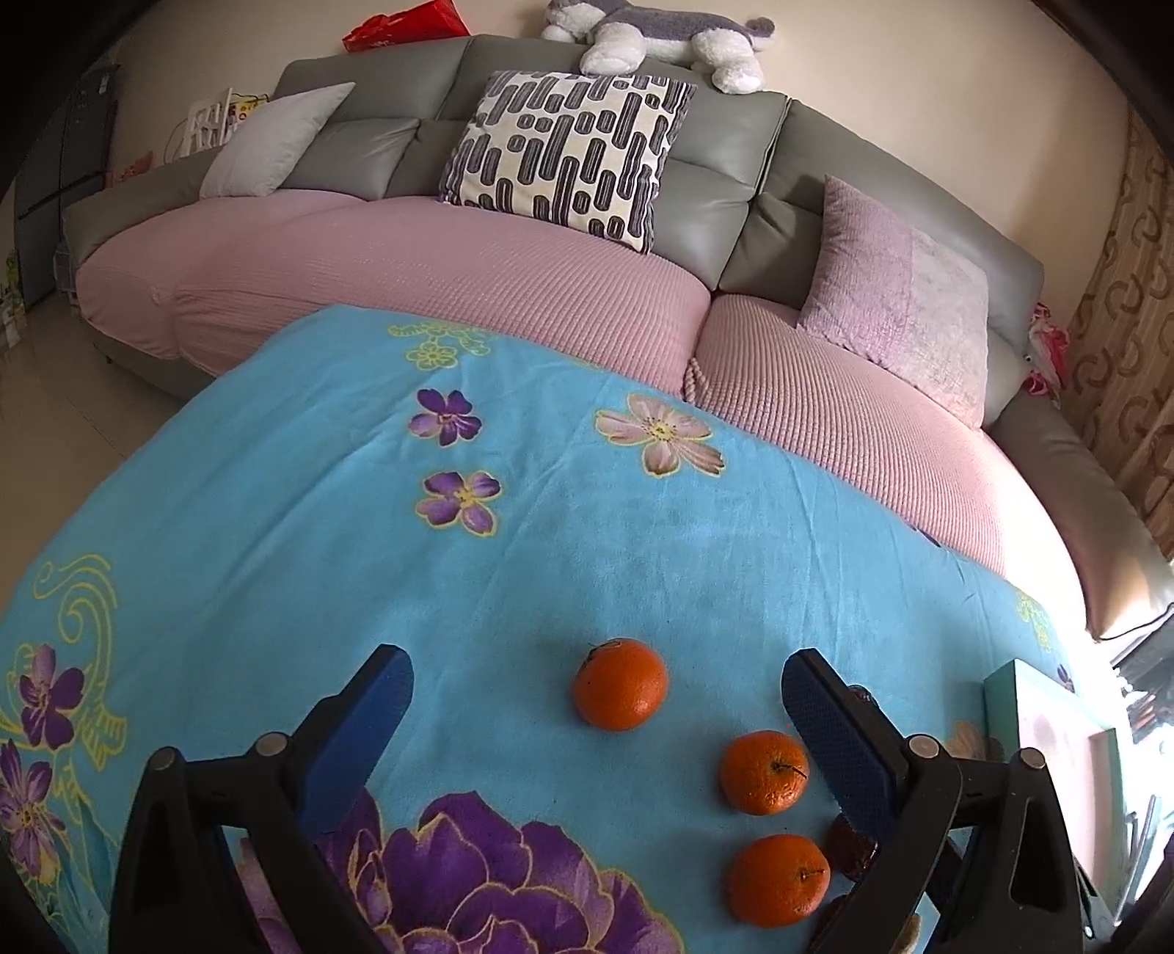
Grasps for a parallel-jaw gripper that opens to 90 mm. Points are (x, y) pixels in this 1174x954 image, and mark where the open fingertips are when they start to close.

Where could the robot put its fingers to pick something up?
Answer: [[564, 642], [664, 738]]

